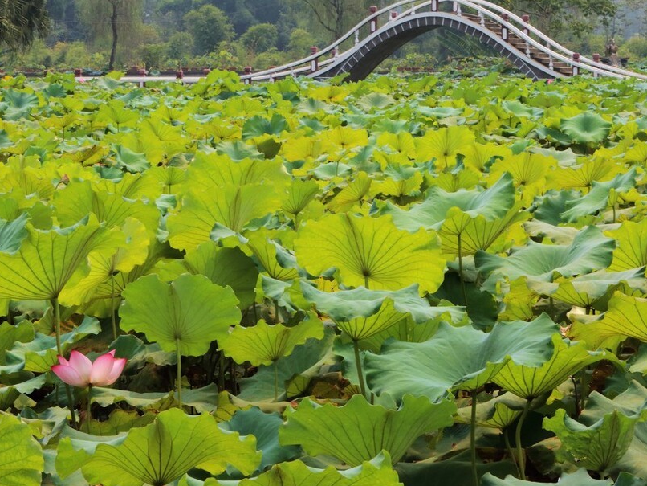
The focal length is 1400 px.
The depth of the pink lotus flower at (x=88, y=369) is 3.43 m.
Looking through the camera, the surface at (x=403, y=428) is about 3.38 m away.
The distance from the camera to the surface at (x=290, y=376) is 3.49 m.
Going straight from the surface at (x=290, y=376) to the pink lotus flower at (x=88, y=369) covers 0.49 m.
The surface at (x=160, y=249) sits 3.56 m from the camera.
The surface at (x=97, y=373) has a depth from the camera of 3.43 m.
